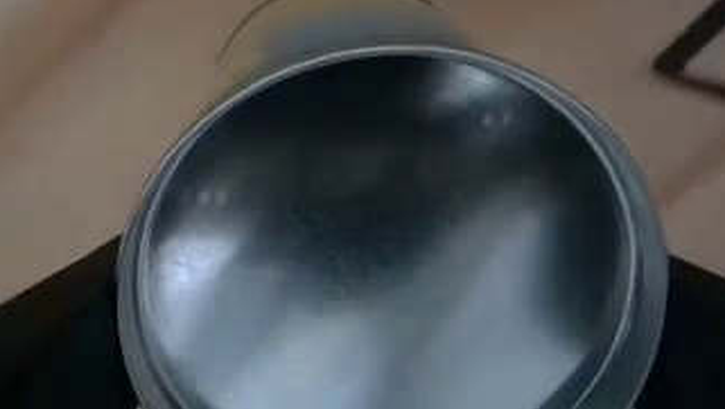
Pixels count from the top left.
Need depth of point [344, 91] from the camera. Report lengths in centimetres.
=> 8.7
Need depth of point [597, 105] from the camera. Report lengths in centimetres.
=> 30.4
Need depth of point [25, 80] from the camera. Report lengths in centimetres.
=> 25.5
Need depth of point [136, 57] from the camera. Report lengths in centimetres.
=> 26.1
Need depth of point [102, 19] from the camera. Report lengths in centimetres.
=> 25.4
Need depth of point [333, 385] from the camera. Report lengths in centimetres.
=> 9.9
